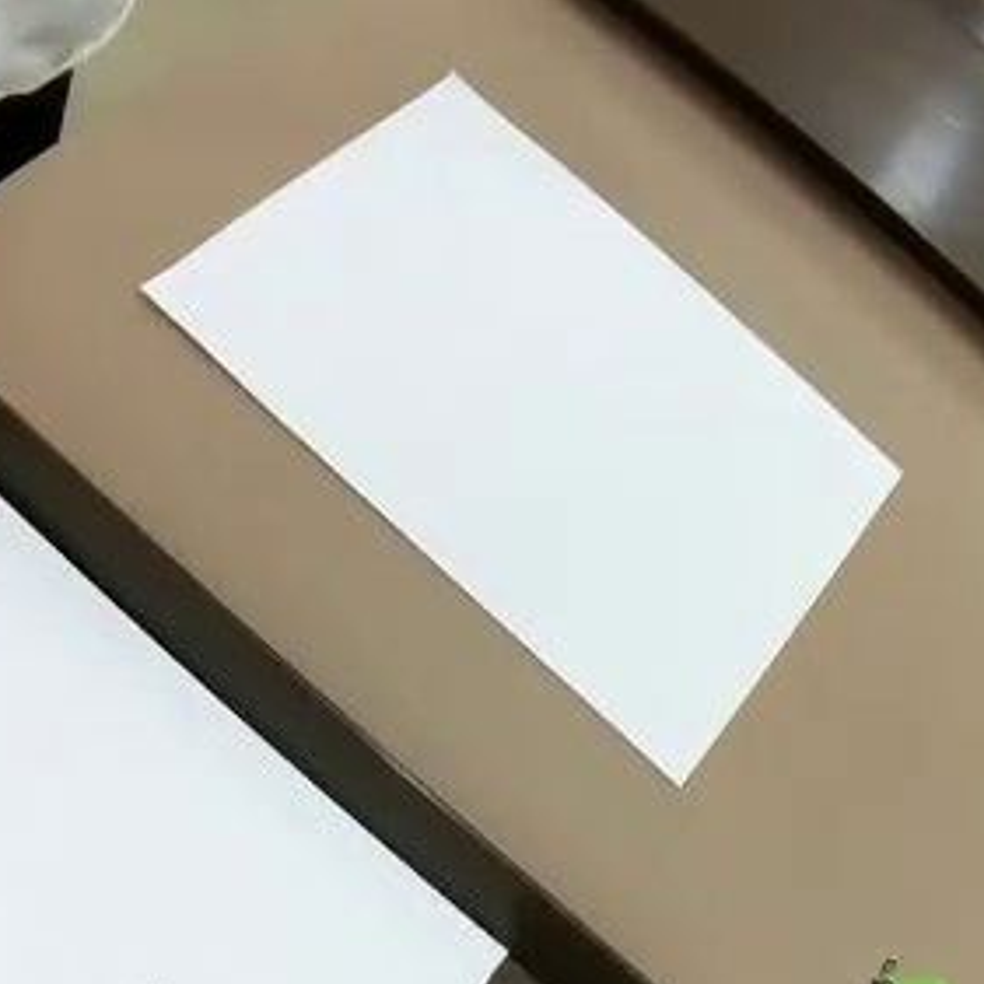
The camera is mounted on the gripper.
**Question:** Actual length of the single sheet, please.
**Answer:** 29.6 centimeters

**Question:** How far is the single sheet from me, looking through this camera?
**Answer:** 52.5 centimeters

